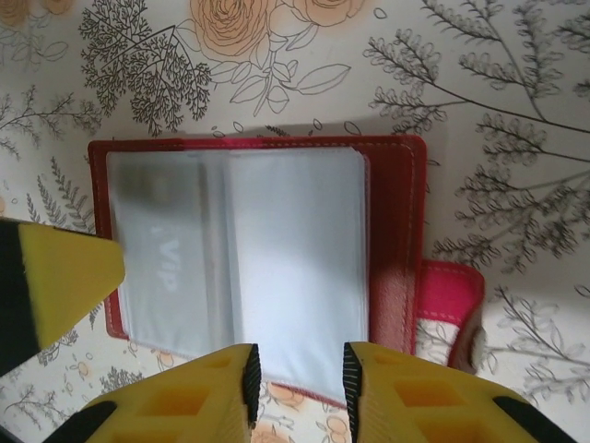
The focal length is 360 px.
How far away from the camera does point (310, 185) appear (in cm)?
12.6

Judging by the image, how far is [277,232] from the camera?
13.4 cm

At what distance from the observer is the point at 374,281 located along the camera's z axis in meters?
0.13

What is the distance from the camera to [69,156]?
0.20 meters

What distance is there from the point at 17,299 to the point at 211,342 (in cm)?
8.2

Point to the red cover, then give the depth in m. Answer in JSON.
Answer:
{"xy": [399, 232], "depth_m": 0.121}

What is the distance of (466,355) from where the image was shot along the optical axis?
0.401 ft

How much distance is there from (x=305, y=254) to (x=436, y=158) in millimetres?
55

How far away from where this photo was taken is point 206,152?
0.14 metres

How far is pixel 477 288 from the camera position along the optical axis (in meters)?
0.12

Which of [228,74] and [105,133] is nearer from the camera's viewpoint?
[228,74]

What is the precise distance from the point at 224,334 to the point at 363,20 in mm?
132

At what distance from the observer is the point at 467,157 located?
0.367ft

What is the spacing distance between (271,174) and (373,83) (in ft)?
0.15

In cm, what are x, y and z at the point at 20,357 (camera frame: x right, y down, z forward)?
(-7.4, 3.6, 9.5)

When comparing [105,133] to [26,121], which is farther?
[26,121]

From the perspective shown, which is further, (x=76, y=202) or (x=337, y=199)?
(x=76, y=202)

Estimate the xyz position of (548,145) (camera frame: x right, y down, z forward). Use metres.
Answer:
(0.072, -0.022, 0.102)
